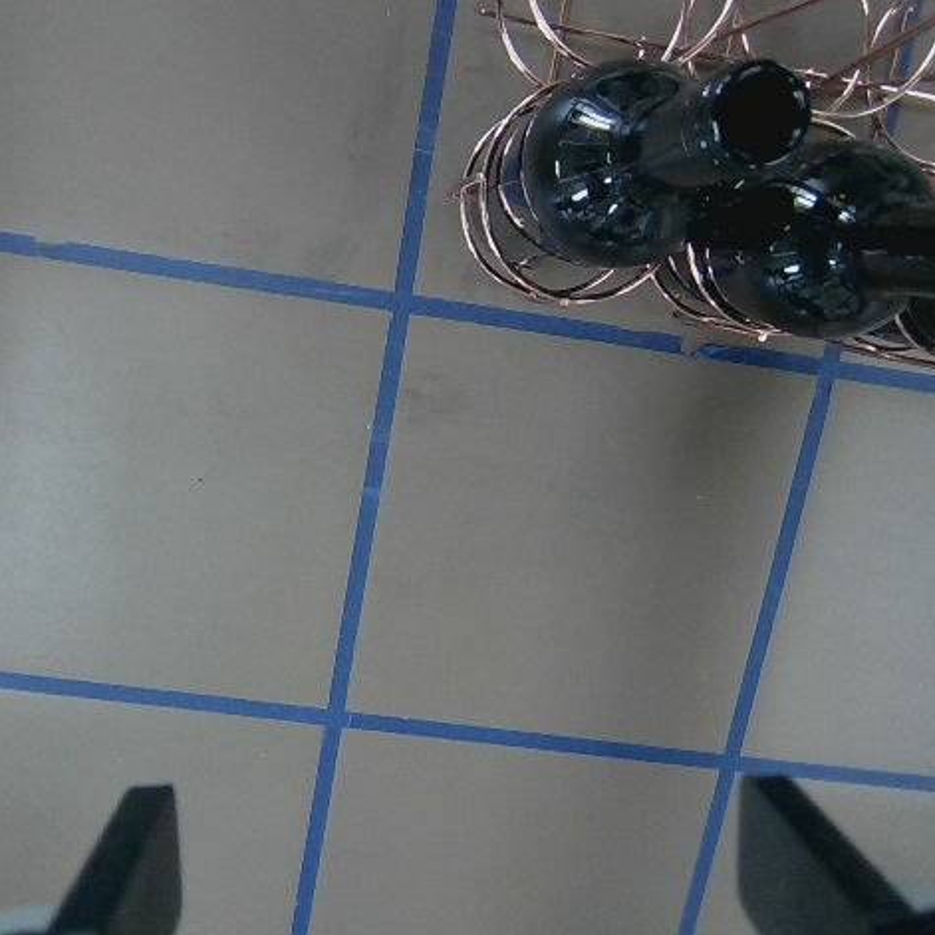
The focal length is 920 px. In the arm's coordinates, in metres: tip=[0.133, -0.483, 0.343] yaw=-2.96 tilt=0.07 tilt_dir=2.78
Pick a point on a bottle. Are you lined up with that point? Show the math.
Bottle: at (624, 147)
Spot straight below the gripper: (370, 476)
Gap right in the picture ≈ 0.078 m
Gap up in the picture ≈ 0.135 m
Picture right, in the arm's axes = (cos(yaw), sin(yaw)) = (cos(-2.96), sin(-2.96)) = (-0.984, -0.181)
Picture up, in the arm's axes = (-sin(yaw), cos(yaw)) = (0.181, -0.984)
Move = gap right × picture right + gap up × picture up = 0.078 × (-0.984, -0.181) + 0.135 × (0.181, -0.984) = (-0.052, -0.147) m
Target = tip + move = (0.133, -0.483) + (-0.052, -0.147) = (0.081, -0.630) m
Distance to move = √((-0.052)² + (-0.147)²) = 0.156 m
Lined up (within 0.02 m)? 0.156 ≥ 0.02, so no
